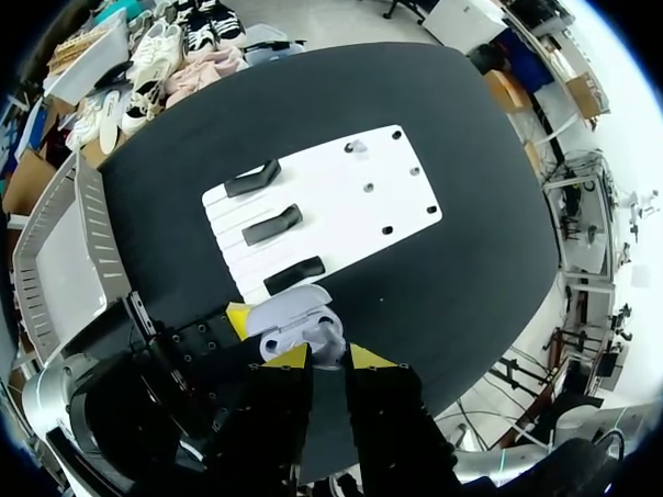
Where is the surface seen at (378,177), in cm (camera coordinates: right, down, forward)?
(6.3, -9.7, 30.0)

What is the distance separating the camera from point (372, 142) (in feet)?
0.98

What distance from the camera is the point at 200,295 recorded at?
10.23 inches

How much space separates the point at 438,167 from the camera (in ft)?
1.08

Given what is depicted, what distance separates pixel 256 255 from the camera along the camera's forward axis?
269mm

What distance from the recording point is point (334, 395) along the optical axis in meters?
0.29

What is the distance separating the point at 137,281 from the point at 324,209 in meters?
0.28

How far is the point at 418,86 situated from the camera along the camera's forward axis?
0.33 meters

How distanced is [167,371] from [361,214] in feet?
0.87

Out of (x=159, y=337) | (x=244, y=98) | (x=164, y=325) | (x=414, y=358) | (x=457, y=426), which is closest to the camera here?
(x=159, y=337)

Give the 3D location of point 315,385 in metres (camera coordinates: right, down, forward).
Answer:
(-0.022, 0.194, 0.286)

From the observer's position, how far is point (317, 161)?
285 millimetres

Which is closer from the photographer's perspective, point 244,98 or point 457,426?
point 244,98

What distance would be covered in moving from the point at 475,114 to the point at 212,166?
19.67 inches

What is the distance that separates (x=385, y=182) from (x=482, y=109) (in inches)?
13.70

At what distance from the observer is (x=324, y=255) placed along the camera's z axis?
284mm

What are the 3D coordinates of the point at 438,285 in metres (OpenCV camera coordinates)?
(0.164, 0.056, 0.324)

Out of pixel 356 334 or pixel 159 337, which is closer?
pixel 159 337

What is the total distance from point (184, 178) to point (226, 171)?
0.204 feet

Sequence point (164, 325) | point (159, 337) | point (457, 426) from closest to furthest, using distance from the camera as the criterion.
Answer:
point (159, 337) < point (164, 325) < point (457, 426)

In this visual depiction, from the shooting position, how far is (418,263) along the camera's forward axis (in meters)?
0.32

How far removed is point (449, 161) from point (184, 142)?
1.353 ft
